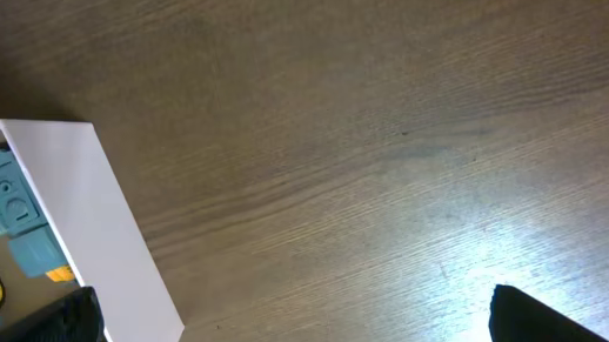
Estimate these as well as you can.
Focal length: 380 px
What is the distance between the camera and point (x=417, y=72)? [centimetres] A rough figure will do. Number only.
32
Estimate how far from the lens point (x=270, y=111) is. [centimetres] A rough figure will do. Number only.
31
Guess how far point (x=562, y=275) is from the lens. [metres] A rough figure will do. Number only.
0.35
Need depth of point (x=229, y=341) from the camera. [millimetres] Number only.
322
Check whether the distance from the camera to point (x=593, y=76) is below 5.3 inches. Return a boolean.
False
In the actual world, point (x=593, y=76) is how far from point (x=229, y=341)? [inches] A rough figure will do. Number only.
15
